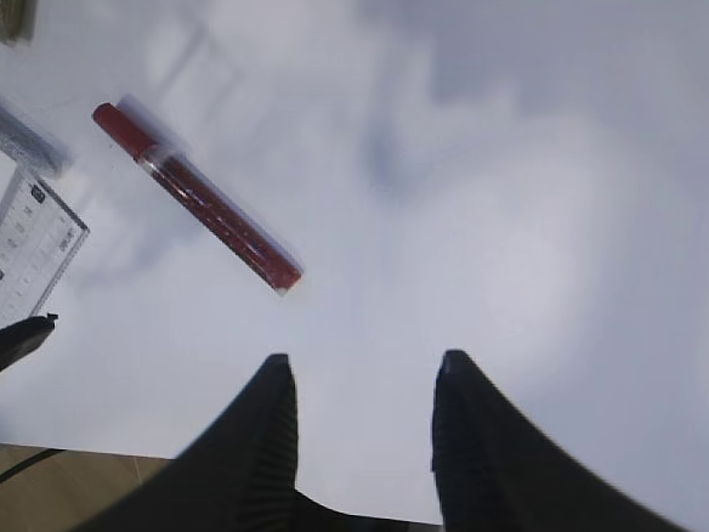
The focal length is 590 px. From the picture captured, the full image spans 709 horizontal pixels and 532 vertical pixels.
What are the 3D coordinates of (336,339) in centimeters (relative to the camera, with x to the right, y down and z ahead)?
(-0.9, 3.7, 30.3)

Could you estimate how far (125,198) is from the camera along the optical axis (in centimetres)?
32.0

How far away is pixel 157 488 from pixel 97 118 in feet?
0.874

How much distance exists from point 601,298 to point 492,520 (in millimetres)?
198

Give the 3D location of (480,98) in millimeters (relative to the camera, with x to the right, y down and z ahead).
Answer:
(52, -69, 245)

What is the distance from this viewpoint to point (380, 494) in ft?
1.063

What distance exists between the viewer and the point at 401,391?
0.986 ft

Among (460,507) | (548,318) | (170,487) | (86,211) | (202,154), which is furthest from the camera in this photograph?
(86,211)

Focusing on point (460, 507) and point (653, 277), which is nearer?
point (460, 507)

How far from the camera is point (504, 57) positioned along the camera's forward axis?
0.237 metres

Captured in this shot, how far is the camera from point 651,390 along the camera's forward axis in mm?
259

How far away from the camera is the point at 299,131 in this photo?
0.904ft

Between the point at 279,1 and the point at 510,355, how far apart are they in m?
0.190

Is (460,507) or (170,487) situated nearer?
(170,487)

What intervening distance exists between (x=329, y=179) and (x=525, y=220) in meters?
0.091

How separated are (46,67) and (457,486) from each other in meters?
0.310

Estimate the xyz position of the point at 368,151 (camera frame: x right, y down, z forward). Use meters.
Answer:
(0.006, -0.052, 0.267)

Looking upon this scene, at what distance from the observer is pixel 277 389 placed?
10.0 centimetres

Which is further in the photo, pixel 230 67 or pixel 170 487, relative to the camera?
pixel 230 67

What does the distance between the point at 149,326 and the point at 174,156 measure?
0.100m

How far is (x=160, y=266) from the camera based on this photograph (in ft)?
1.069

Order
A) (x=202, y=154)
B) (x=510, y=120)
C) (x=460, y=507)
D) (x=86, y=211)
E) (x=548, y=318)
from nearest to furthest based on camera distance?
1. (x=460, y=507)
2. (x=510, y=120)
3. (x=548, y=318)
4. (x=202, y=154)
5. (x=86, y=211)

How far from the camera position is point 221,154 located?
0.293 metres
